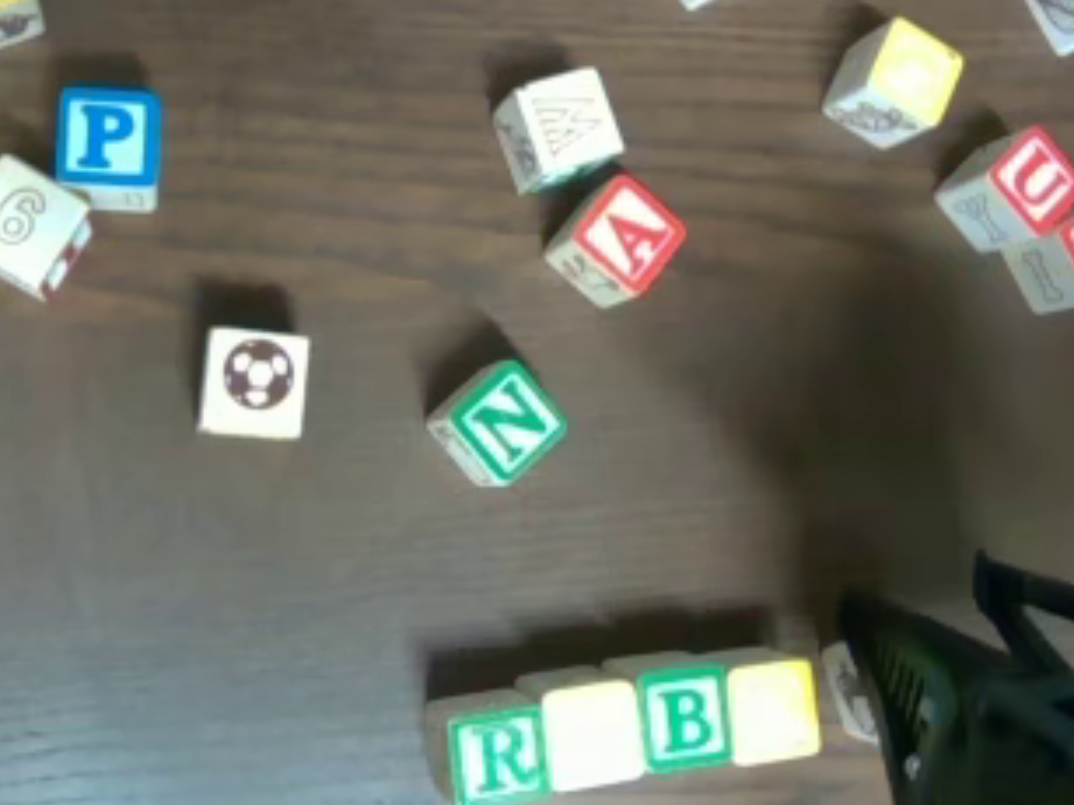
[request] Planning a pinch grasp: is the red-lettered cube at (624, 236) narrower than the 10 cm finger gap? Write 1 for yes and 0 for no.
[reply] 1
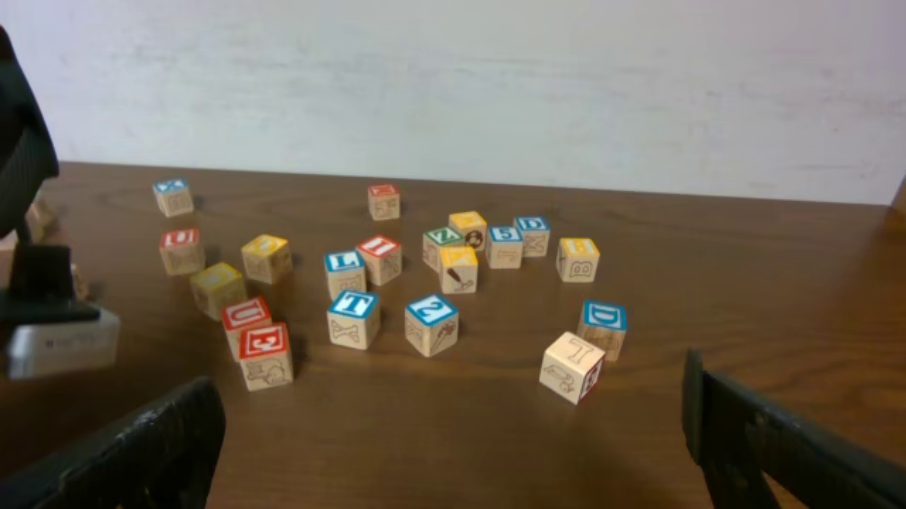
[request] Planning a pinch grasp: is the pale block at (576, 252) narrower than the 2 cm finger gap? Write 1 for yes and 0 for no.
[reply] 0
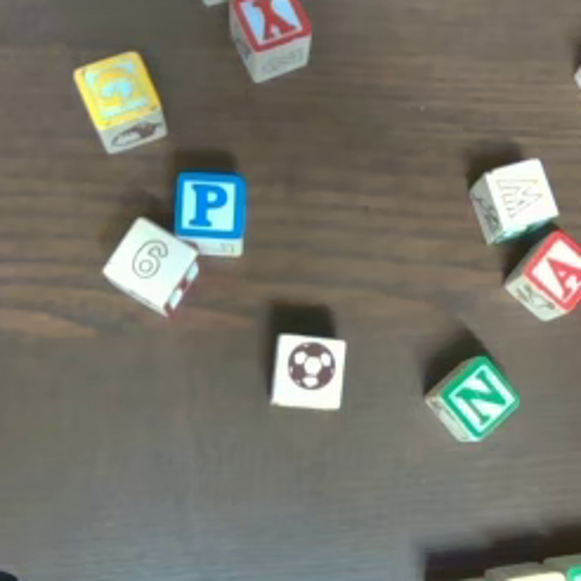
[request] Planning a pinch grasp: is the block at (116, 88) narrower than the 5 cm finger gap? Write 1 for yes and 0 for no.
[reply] 1
